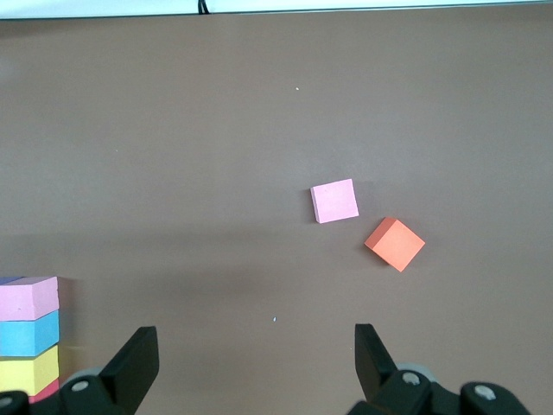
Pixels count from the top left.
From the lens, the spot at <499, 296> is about 585 millimetres away.
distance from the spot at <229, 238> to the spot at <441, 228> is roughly 373 millimetres
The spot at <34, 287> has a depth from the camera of 556 millimetres.
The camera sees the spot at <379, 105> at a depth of 579 millimetres.
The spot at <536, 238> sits 579 millimetres from the camera.
